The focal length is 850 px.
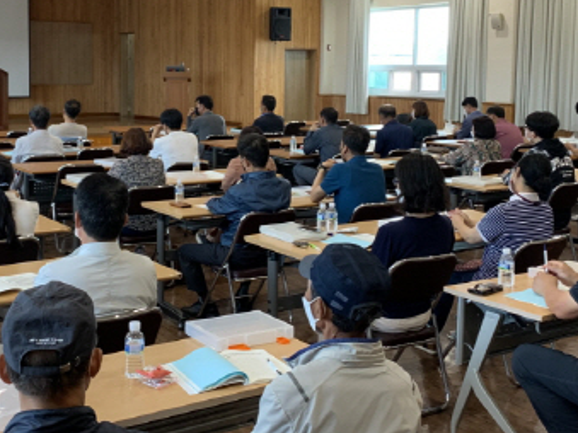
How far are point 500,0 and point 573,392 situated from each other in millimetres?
11967

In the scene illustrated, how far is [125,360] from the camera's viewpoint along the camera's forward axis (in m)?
2.85

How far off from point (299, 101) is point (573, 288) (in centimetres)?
1539

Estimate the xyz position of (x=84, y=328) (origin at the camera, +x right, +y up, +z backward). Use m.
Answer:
(-0.41, -0.22, -1.69)

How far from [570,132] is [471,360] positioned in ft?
35.4

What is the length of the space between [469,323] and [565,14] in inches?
414

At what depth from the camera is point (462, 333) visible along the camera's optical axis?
164 inches

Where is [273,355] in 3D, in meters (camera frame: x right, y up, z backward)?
(-0.06, -0.48, -2.95)

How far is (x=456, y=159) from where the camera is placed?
828 centimetres

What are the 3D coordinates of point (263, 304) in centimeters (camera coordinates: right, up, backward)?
(-19, -64, -627)

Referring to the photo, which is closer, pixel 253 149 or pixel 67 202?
pixel 253 149

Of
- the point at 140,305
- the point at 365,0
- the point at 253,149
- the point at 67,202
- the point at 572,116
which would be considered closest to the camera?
the point at 140,305

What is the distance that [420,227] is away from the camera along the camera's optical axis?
4286mm

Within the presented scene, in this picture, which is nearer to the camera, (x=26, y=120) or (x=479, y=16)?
(x=479, y=16)

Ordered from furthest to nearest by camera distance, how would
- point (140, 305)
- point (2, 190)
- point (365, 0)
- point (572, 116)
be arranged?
point (365, 0) → point (572, 116) → point (2, 190) → point (140, 305)

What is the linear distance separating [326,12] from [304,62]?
115 cm

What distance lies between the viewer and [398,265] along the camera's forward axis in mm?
3900

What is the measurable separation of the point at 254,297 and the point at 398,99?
11.4 metres

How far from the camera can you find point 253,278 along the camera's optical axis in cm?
538

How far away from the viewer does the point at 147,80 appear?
62.7ft

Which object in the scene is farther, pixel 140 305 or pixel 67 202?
pixel 67 202

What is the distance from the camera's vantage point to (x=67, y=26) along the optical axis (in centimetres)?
1943

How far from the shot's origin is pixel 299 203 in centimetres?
613
